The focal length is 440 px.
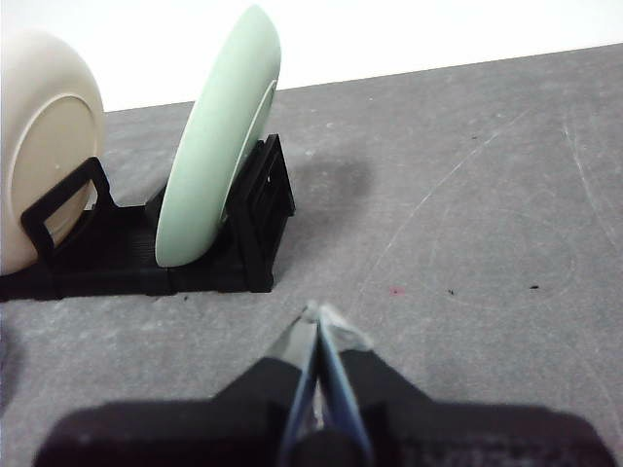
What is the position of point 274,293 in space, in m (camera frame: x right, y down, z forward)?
(-0.033, 0.046, 0.325)

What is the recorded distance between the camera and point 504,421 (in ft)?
0.182

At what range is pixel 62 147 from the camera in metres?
0.352

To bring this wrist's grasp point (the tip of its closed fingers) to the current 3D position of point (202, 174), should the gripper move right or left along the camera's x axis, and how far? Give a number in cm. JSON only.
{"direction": "left", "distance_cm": 6.4}

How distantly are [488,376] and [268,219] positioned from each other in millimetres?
190

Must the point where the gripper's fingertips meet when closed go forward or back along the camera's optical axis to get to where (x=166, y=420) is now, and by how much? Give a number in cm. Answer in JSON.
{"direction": "back", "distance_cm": 8.0}

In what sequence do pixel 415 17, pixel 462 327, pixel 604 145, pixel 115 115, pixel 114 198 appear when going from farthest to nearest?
1. pixel 115 115
2. pixel 415 17
3. pixel 114 198
4. pixel 604 145
5. pixel 462 327

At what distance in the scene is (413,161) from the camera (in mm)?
458

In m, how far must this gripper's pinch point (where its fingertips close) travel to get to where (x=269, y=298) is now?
0.193

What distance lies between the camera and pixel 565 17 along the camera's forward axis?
0.652 meters

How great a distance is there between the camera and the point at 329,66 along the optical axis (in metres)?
0.727

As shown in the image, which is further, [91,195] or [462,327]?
[91,195]

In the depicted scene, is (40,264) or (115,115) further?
(115,115)

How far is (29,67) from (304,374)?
0.315 m

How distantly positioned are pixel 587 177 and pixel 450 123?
180 millimetres

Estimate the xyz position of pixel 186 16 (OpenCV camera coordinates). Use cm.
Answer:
(-21.2, -34.5, 70.4)

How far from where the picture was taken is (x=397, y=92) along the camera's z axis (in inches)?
25.26

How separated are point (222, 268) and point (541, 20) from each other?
24.70 inches

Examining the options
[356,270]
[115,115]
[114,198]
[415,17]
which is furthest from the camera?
[115,115]

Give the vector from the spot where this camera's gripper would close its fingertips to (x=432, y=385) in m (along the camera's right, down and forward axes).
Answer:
(0.062, 0.058, 0.107)

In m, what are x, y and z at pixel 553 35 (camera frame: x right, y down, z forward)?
(0.355, -0.299, 0.668)

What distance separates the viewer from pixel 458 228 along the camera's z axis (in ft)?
1.158

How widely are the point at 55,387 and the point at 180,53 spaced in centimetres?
60.9

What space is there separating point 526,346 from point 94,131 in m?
0.380

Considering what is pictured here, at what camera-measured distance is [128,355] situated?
0.972 ft

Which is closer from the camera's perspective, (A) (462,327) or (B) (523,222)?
(A) (462,327)

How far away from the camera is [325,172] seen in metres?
0.472
